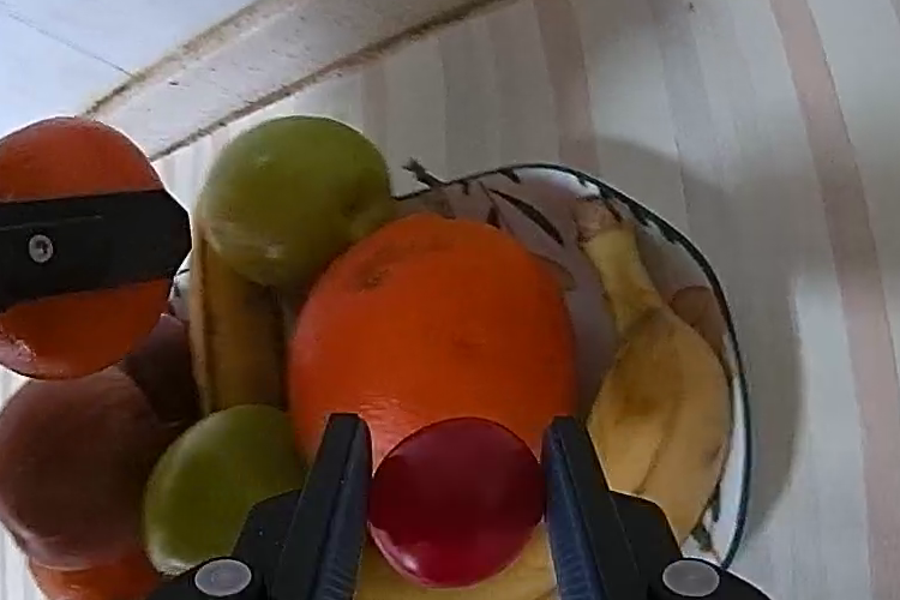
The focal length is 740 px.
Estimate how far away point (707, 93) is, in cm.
22.1
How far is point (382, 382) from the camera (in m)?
0.164
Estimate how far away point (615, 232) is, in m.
0.189
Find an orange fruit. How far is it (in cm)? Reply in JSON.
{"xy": [435, 323], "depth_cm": 16.4}
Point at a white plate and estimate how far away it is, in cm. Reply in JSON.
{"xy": [528, 198], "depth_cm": 21.9}
